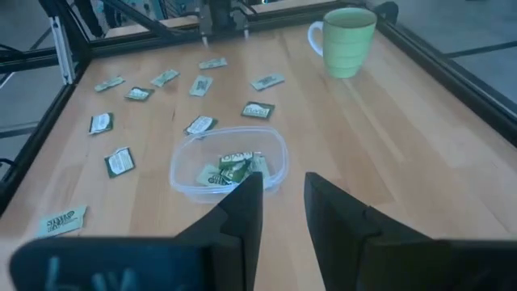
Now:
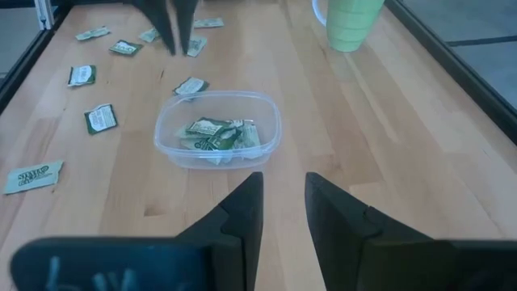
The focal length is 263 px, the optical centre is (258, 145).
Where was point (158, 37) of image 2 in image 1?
[168, 81]
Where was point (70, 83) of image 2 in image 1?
[91, 131]
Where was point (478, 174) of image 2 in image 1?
[489, 186]
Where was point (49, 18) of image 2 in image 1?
[71, 73]
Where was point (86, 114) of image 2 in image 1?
[106, 159]
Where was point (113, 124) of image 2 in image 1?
[131, 166]
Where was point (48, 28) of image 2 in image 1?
[70, 83]
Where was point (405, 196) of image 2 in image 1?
[417, 215]
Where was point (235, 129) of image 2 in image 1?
[245, 161]
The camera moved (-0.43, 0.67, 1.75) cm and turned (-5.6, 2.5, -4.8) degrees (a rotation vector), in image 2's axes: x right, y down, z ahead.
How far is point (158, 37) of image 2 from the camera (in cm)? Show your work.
Same point in image 1: (168, 81)
Lens distortion: small
Corrected for the turn = (168, 81) rotated by (5.6, -2.5, 4.8) degrees = (159, 44)
Parallax in y = 44 - 37 = 7 px, too small to triangulate
Depth ≈ 50.7 cm
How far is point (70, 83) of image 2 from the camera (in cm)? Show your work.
Same point in image 1: (91, 131)
Lens distortion: small
Corrected for the turn = (91, 131) rotated by (5.6, -2.5, 4.8) degrees = (75, 89)
Parallax in y = 89 - 83 = 6 px, too small to triangulate
Depth ≈ 42.1 cm
